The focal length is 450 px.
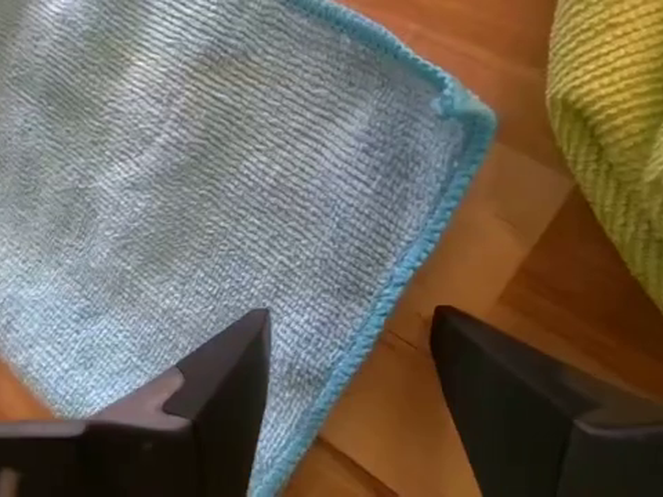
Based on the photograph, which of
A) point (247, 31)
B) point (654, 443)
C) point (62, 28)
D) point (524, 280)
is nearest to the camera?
point (654, 443)

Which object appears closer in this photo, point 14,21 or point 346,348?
point 346,348

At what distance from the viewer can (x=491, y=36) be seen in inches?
4.18

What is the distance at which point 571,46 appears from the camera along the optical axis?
3.52 inches

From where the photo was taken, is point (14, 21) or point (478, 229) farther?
point (14, 21)

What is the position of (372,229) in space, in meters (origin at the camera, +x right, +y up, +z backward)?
(0.010, 0.005, -0.112)

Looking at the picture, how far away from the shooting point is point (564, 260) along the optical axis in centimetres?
10.1

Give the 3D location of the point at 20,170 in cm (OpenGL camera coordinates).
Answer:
(-11.5, 2.9, -15.9)

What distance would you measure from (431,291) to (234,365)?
56 mm

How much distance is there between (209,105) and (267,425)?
0.092 metres

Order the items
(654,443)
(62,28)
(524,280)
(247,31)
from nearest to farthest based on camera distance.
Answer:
(654,443)
(524,280)
(247,31)
(62,28)

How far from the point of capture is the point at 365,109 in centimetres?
11.2

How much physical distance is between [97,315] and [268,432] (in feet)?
0.233

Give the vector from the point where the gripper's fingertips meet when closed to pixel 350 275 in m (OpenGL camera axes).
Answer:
(-0.001, 0.012, -0.005)

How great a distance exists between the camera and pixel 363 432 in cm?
11.7

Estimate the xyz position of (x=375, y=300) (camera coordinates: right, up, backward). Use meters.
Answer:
(0.011, -0.013, -0.112)

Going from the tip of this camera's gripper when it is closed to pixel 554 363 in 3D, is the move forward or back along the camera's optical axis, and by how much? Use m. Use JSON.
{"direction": "back", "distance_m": 0.033}

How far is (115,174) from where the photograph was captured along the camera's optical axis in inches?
5.53

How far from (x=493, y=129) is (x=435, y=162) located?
0.58 inches

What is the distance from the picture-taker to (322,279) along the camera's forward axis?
117 millimetres

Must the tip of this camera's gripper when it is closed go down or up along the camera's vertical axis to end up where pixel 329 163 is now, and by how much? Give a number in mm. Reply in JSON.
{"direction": "up", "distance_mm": 41}

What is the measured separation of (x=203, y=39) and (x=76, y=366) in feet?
0.379

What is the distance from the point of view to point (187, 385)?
0.216ft

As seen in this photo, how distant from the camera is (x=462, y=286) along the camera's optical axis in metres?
0.109

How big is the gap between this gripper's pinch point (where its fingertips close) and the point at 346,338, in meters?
0.007

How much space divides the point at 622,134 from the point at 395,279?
5.4 cm

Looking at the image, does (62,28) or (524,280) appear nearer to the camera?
(524,280)
